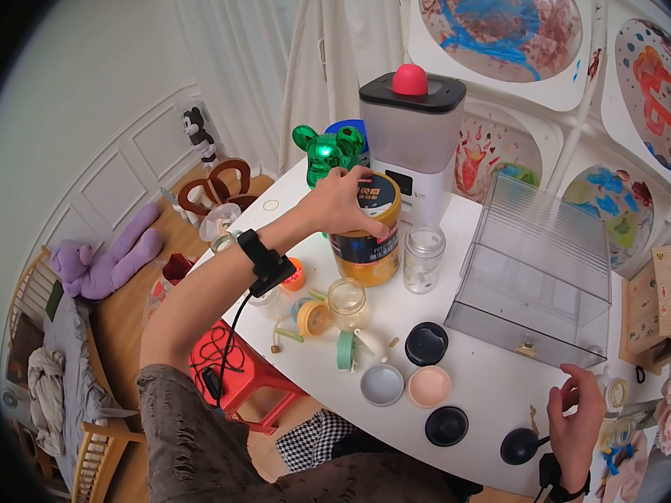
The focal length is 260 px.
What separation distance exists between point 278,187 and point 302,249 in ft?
0.910

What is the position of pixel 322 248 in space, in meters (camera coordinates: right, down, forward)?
(-0.029, -0.007, 0.585)

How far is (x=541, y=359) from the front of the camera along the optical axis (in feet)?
1.043

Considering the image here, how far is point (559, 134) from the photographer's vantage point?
16.20 inches

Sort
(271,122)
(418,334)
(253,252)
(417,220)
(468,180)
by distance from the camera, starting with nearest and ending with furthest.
(253,252)
(418,334)
(417,220)
(468,180)
(271,122)

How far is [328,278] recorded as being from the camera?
22.17 inches

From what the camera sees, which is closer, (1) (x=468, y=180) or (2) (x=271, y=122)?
(1) (x=468, y=180)

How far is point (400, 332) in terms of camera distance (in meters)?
0.456

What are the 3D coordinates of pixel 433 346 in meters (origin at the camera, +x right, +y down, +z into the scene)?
(0.171, 0.170, 0.412)

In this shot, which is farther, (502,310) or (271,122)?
(271,122)

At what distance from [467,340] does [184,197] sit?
1.368 meters

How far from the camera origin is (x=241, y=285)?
276 millimetres

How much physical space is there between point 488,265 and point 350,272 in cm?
30.0

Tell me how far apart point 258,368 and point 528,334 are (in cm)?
73.2

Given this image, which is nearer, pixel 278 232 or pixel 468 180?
pixel 278 232

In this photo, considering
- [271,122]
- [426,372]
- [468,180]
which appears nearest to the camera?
[426,372]

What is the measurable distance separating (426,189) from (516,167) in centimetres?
36.5

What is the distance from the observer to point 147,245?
1.642 meters

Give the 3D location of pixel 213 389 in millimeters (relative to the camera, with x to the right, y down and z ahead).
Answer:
(-408, 446, 681)

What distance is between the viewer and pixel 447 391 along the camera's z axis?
0.361 metres

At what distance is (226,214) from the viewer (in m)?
1.093

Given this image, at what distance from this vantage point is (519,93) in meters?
0.387

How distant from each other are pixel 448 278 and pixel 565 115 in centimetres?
50.7
